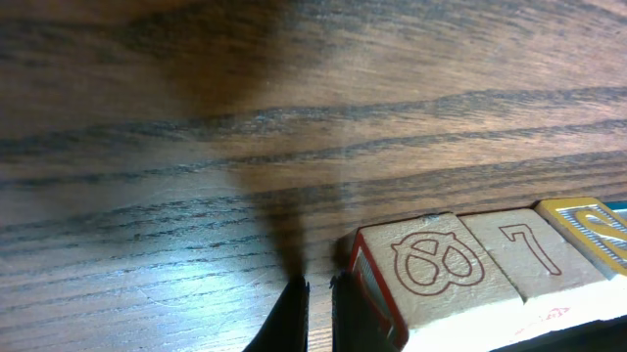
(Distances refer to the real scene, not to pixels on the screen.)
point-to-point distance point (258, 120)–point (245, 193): 0.017 m
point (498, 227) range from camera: 0.093 m
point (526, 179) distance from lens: 0.094 m
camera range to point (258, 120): 0.056 m
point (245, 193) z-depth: 0.066 m
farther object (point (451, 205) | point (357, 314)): Point (451, 205)
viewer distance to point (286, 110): 0.056 m
